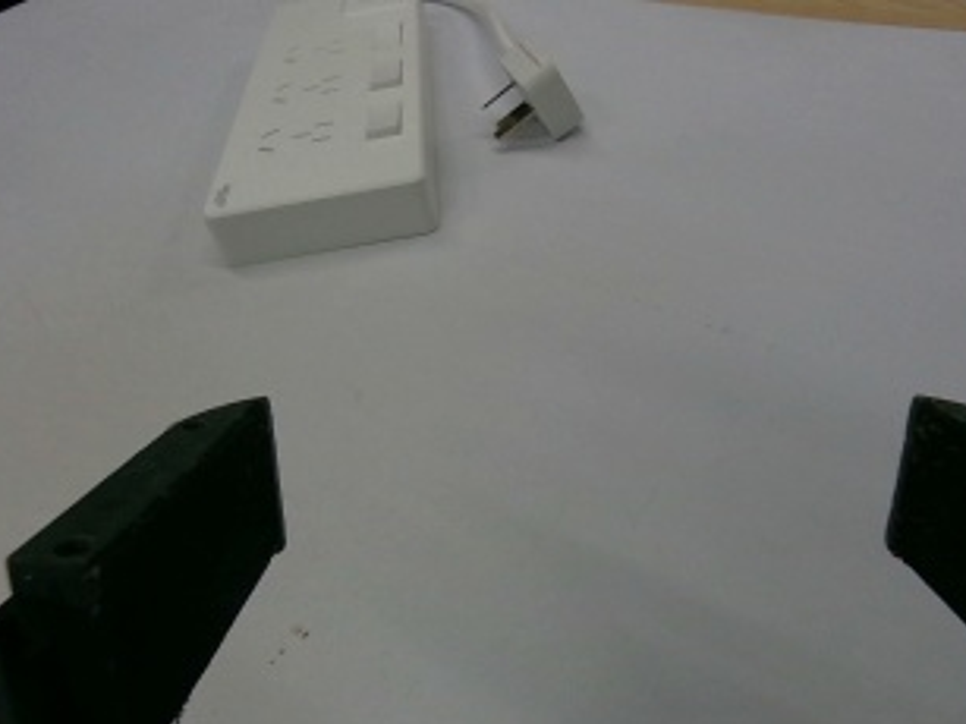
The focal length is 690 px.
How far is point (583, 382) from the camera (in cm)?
21.0
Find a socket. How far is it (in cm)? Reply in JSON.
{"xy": [325, 171], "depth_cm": 26.4}
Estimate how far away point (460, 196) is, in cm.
28.6
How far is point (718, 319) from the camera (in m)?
0.22
